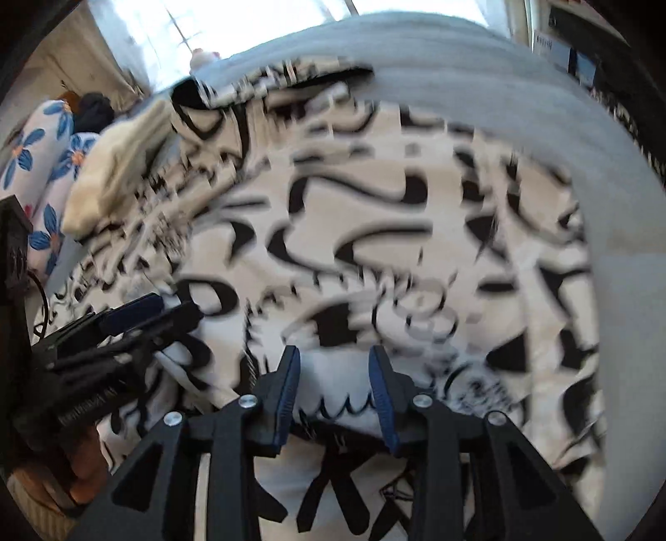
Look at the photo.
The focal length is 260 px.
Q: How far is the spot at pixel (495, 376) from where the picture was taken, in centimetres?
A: Maybe 11.8 centimetres.
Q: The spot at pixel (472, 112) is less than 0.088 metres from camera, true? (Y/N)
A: N
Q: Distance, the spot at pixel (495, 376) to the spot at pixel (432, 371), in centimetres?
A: The distance is about 4.0 centimetres.
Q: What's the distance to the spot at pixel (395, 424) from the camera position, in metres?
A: It's about 0.071 metres away.
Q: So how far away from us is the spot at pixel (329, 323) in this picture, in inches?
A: Its depth is about 6.0 inches.
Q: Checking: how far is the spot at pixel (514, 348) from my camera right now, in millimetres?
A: Somewhere near 119 millimetres.
